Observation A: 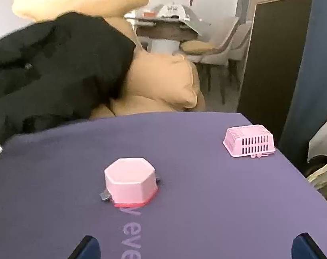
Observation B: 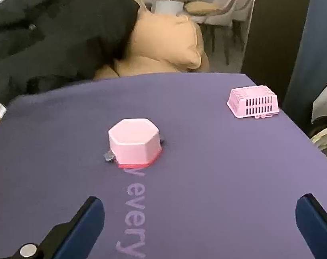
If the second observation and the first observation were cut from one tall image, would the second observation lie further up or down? down
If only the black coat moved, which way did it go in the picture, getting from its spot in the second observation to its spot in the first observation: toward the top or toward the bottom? toward the bottom
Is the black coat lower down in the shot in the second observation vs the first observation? no
